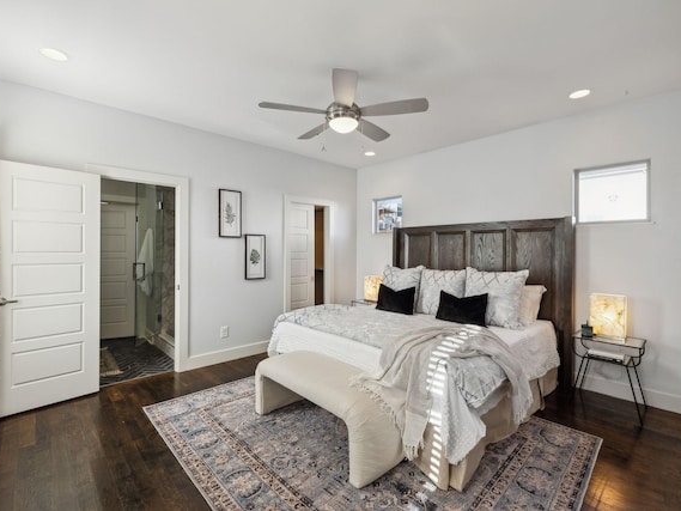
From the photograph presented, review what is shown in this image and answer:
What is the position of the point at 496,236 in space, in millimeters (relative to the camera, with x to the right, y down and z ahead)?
(1890, -233, 3921)

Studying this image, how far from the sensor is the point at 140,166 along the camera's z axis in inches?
139

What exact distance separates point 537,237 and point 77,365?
4.86m

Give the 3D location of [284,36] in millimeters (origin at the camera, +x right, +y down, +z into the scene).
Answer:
(-378, -1480, 2210)

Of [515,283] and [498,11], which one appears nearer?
[498,11]

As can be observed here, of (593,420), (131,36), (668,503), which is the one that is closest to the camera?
(668,503)

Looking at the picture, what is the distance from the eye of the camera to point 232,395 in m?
3.16

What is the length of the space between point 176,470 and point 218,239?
2.61 metres

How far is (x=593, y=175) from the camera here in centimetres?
336

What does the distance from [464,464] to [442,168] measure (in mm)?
3657

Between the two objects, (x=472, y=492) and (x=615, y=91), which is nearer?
(x=472, y=492)

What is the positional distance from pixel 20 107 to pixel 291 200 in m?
2.88

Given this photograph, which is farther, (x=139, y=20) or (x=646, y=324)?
(x=646, y=324)

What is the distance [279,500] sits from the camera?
6.00ft

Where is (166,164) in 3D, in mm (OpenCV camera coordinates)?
(-1949, -1025, 3704)

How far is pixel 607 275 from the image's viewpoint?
3.18 m

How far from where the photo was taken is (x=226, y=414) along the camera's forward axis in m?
2.79

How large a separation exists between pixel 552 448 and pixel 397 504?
1.30 meters

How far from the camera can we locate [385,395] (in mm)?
2064

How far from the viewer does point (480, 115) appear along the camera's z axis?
11.2ft

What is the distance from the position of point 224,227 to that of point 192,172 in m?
0.74

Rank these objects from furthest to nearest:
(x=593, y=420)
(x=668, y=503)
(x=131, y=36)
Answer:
(x=593, y=420)
(x=131, y=36)
(x=668, y=503)

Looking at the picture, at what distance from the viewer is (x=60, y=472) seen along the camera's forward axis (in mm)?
2090
